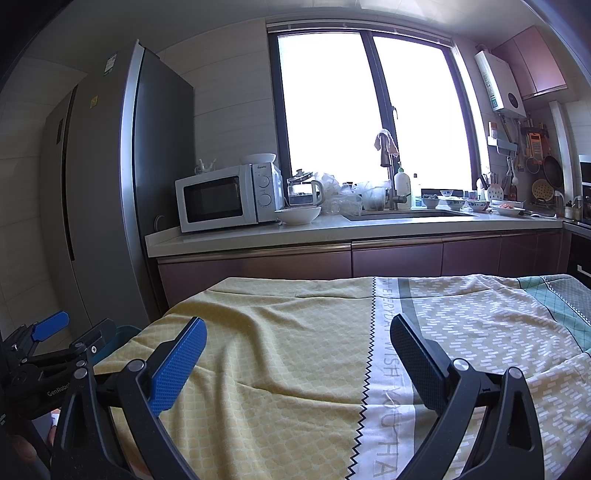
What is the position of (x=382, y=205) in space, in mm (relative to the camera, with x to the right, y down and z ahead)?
(463, -271, 1144)

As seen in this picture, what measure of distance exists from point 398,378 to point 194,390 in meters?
0.229

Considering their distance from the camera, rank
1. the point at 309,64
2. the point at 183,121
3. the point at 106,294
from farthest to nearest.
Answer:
1. the point at 309,64
2. the point at 183,121
3. the point at 106,294

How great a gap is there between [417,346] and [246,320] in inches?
11.79

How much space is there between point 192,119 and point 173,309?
4.122 feet

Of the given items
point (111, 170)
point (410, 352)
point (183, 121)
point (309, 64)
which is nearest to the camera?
point (410, 352)

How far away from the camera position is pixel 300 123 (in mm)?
1245

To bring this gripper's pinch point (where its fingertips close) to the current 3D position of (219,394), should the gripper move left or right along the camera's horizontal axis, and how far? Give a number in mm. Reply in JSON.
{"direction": "left", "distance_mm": 85}

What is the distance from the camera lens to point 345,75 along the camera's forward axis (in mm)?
1126

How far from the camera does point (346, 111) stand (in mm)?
1203

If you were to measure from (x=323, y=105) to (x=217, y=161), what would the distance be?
0.750 meters

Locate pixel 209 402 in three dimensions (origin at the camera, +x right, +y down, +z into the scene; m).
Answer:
(-0.093, 0.156, 0.191)

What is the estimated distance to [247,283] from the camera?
529 mm

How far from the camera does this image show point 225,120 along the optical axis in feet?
3.732

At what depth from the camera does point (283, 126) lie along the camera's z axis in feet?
4.044

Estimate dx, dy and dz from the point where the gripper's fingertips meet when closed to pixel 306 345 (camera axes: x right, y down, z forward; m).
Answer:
(0.011, 0.084, 0.161)

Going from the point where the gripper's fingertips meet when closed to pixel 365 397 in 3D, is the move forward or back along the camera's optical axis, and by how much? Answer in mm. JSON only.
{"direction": "forward", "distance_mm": 58}

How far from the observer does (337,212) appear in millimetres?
1115

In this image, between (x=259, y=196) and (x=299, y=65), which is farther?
(x=299, y=65)

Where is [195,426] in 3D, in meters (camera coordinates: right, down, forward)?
(-0.098, 0.166, 0.158)

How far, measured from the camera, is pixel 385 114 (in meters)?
1.177

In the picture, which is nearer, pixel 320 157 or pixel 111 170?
pixel 111 170

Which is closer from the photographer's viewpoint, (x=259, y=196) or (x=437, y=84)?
(x=259, y=196)

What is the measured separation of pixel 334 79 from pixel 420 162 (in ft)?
2.608

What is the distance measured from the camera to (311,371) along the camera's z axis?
23.9 centimetres

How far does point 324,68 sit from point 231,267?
4.615ft

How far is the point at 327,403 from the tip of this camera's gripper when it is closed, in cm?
12.7
